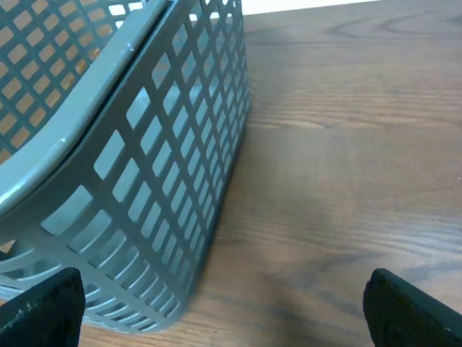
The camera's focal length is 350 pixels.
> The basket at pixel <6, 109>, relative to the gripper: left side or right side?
left
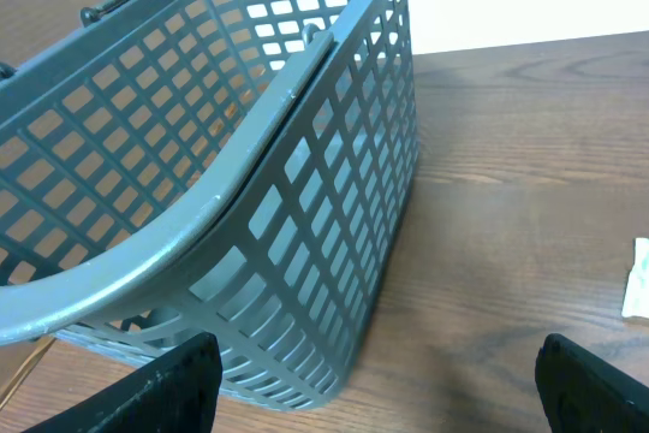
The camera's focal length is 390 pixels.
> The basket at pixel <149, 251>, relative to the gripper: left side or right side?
left
